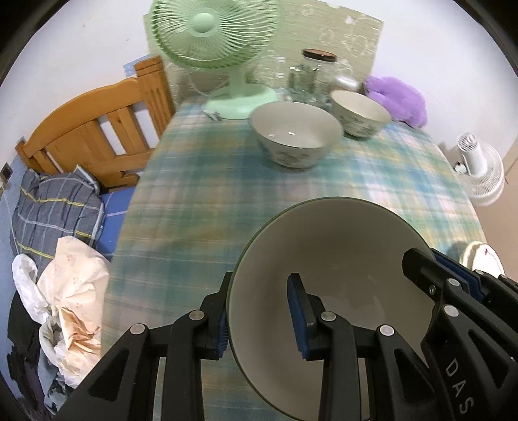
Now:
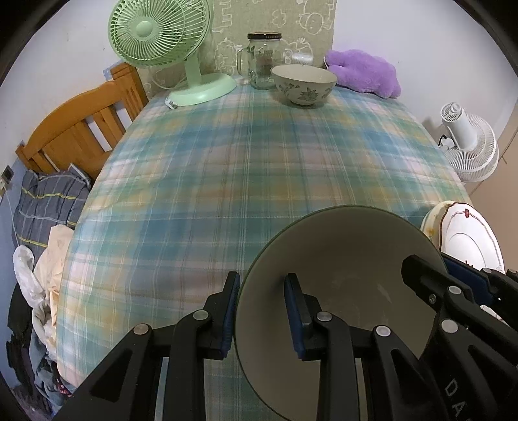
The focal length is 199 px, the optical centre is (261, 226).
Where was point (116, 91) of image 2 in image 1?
[139, 90]
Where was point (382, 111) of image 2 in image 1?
[415, 144]
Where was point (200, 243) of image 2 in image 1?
hidden
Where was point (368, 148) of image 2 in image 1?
[414, 189]
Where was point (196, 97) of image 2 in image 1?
[241, 111]
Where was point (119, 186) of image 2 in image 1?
[174, 214]
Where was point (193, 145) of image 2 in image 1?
[261, 173]
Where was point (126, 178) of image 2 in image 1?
[181, 205]
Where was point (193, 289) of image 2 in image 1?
hidden
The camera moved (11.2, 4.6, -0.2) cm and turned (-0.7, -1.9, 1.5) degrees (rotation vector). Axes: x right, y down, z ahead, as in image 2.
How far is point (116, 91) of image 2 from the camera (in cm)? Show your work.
Same point in image 1: (139, 90)
Lens distortion: too large to triangulate
Depth by eye ≈ 37.5 cm
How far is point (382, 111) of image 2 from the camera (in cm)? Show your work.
Same point in image 1: (415, 144)
Lens distortion: too large to triangulate
Depth by eye ≈ 33.7 cm
